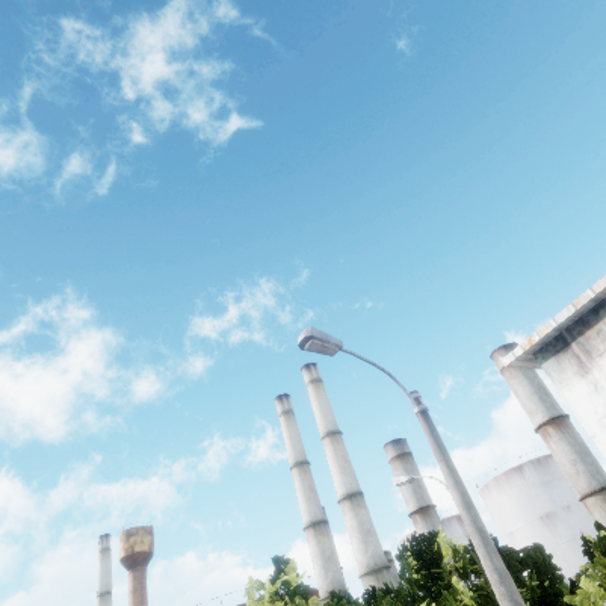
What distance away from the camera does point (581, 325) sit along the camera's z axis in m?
12.2

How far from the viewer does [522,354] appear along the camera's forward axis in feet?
42.7

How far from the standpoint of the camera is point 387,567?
154ft

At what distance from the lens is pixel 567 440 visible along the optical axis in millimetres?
81350

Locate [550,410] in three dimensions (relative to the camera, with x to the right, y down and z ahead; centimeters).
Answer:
(4013, 1637, 8411)

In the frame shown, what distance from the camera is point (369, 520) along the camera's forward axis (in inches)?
1931

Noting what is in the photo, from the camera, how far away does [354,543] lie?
4815 centimetres

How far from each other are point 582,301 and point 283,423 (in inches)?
2047

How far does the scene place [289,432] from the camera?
60.1 metres

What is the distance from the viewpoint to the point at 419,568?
87.6 feet

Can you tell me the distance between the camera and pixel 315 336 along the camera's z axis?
32.6 feet

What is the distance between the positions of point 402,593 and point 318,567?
29172 mm

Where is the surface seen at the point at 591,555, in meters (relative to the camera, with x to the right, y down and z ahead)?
(15.28, 12.99, 28.81)

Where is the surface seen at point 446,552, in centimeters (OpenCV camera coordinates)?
(717, 1221, 2704)
